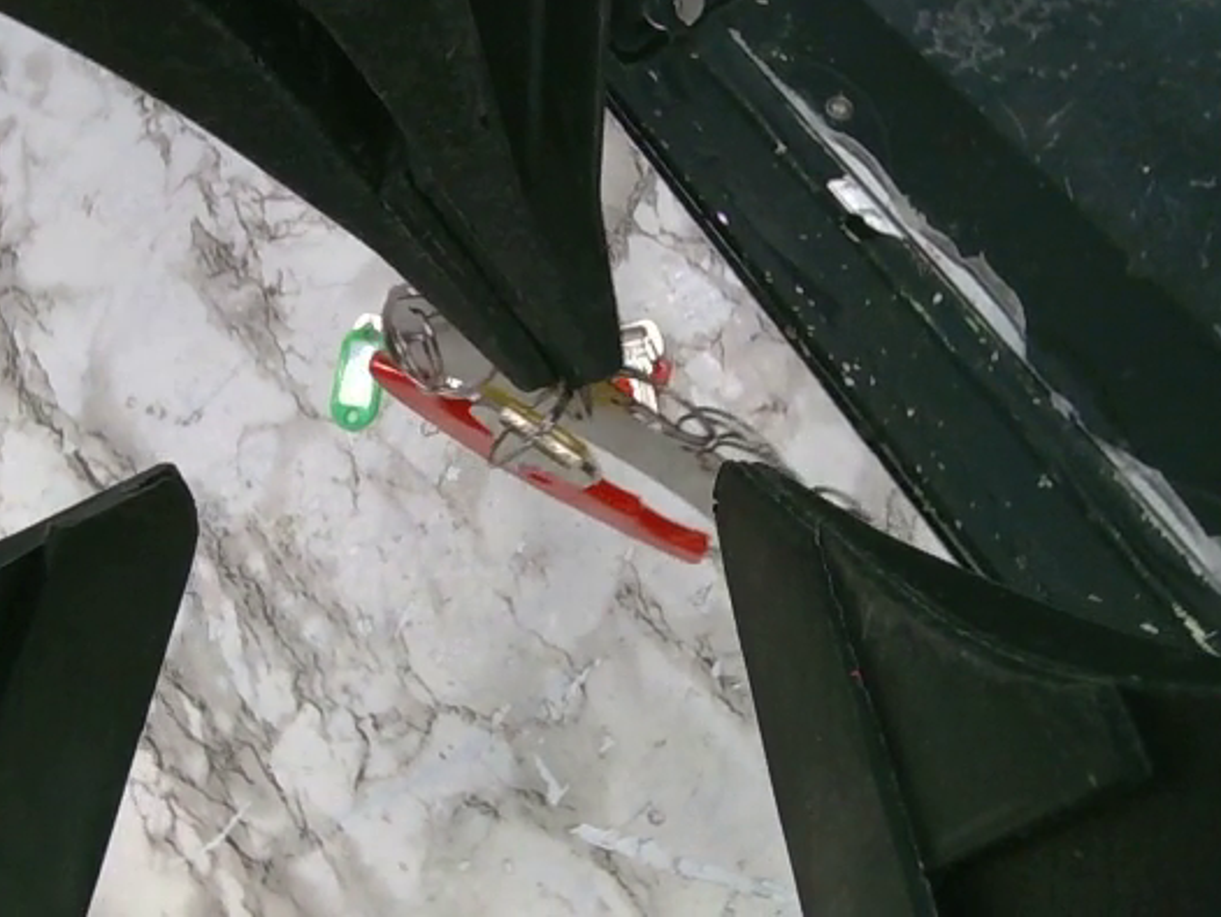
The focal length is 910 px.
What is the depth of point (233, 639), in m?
0.39
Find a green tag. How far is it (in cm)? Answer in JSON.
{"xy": [347, 393], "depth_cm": 41.6}
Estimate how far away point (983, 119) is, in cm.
39.8
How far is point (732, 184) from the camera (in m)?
0.42
